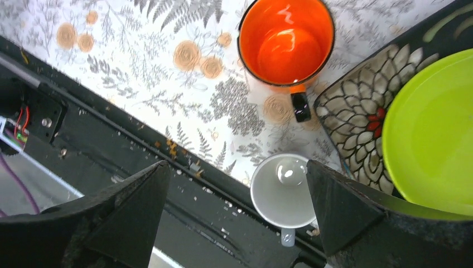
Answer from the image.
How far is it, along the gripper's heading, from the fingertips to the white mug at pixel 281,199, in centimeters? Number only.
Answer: 2.4
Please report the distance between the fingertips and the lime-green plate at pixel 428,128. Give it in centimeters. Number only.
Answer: 17.5
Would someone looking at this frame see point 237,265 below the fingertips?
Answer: yes
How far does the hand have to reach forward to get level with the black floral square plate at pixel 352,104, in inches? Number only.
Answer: 3.4
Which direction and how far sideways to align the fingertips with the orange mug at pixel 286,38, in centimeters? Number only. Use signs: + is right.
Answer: 5.8
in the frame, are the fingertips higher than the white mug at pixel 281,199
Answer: yes
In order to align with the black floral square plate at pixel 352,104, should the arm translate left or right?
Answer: right
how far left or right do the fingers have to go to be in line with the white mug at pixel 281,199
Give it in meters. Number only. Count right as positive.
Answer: 0.043
